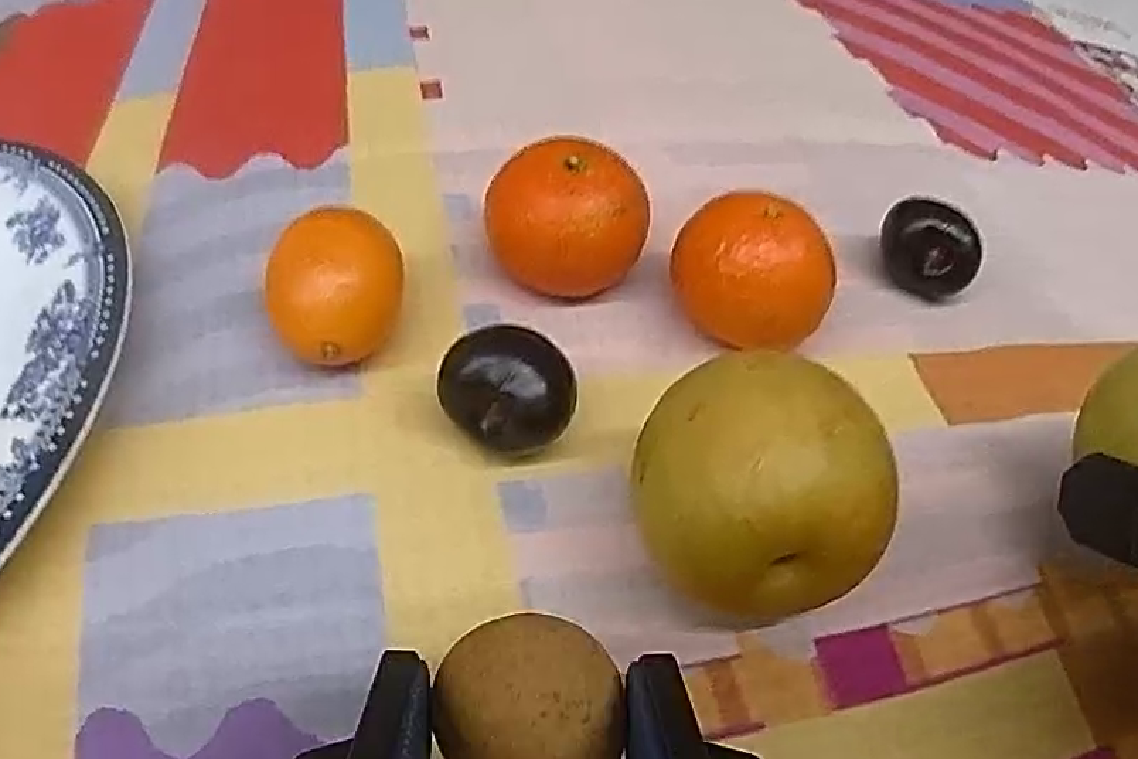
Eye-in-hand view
<question>Suppose something hits the small orange at (752,259) on the side next to the round orange fruit at (336,265). Does the small orange at (752,259) move right or left in the image?</question>
<answer>right</answer>
<question>If the image were flipped left-to-right, on which side of the small orange at (752,259) would the round orange fruit at (336,265) be, left or right?</question>
<answer>right</answer>
